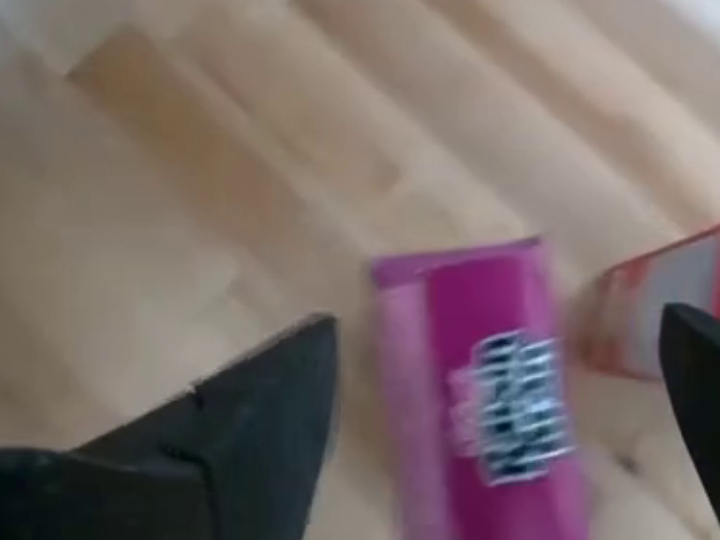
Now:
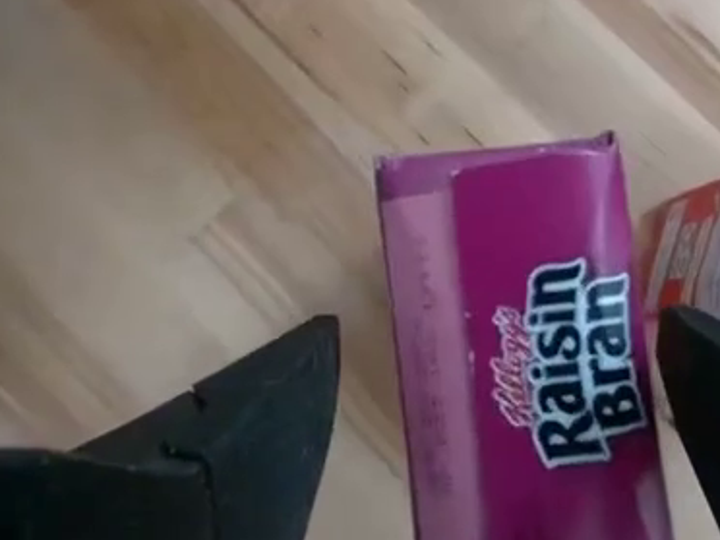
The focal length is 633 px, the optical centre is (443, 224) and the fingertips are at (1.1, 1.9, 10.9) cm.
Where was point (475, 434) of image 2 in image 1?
[440, 463]
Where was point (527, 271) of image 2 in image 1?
[479, 340]
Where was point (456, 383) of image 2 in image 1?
[426, 426]
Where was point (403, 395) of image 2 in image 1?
[389, 438]
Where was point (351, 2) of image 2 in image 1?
[341, 103]
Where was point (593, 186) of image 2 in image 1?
[524, 279]
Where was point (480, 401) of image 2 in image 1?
[443, 438]
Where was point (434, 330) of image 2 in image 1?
[409, 386]
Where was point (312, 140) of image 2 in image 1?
[308, 220]
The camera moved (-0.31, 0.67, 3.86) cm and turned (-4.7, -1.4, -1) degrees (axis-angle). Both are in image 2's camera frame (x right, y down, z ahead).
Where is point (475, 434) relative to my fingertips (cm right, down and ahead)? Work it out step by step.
Same point in image 1: (440, 463)
Lens distortion: small
With the camera's turn undone = (440, 463) rotated by (4.7, 1.4, 1) degrees = (452, 405)
Parallax in y = 405 - 434 = -29 px
Pixels from centre = 405 - 224 = 181 px
Depth = (focal length * move down - pixels from centre * move ahead) / parallax = (633 * 0.67 - 181 * 3.86) / (-29) = (424.11 - 698.66) / (-29) = -274.55 / (-29) = 9.5 cm
Right of the camera = (x - centre x) * depth / focal length = (475 - 443) * 9.5 / 633 = 0.5 cm
Down from the camera = (y - centre y) * depth / focal length = (434 - 224) * 9.5 / 633 = 3.2 cm
Offset = (right, down, depth) - fingertips = (0.5, 3.2, 9.5) - (1.1, 1.9, 10.9) = (-0.6, 1.3, -1.4) cm
Between the fingers? yes
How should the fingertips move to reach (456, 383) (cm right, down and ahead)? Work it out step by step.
Same point in image 1: (426, 426)
Lens distortion: small, but there's too little parallax to triangulate reliably
Depth ≈ 9.7 cm
Right of the camera = (x - centre x) * depth / focal length = (456 - 443) * 9.7 / 633 = 0.2 cm
Down from the camera = (y - centre y) * depth / focal length = (383 - 224) * 9.7 / 633 = 2.4 cm
Offset = (right, down, depth) - fingertips = (0.2, 2.4, 9.7) - (1.1, 1.9, 10.9) = (-0.9, 0.5, -1.2) cm
Between the fingers? yes
